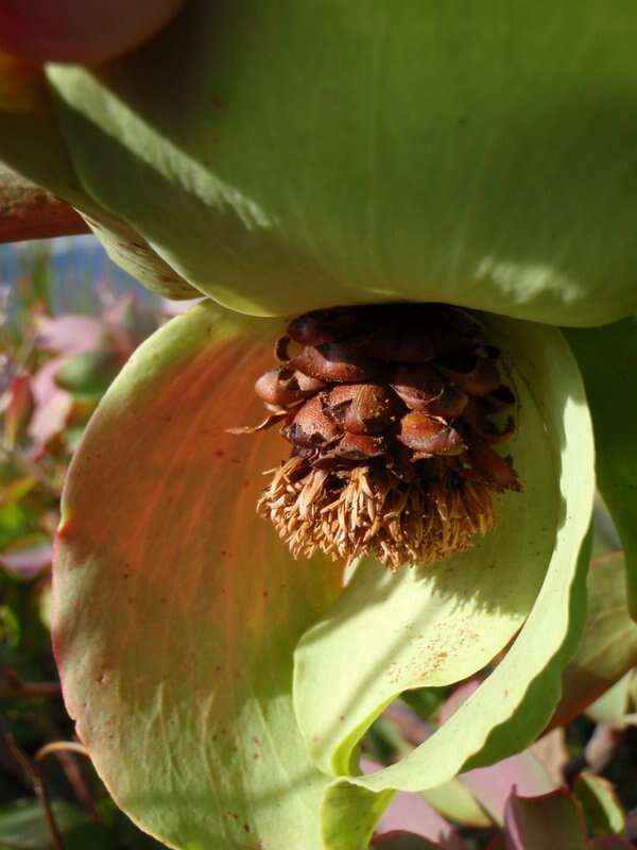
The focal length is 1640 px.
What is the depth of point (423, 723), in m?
0.459
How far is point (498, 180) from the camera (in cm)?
25.4
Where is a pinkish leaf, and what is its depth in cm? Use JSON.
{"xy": [508, 780], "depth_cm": 37.4}
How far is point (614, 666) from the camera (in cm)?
36.3
